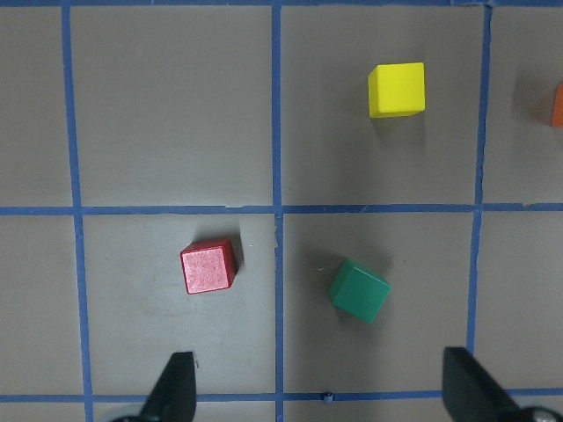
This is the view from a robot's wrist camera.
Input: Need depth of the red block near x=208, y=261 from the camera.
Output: Approx. 44.9cm
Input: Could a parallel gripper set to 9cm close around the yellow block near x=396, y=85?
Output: Yep
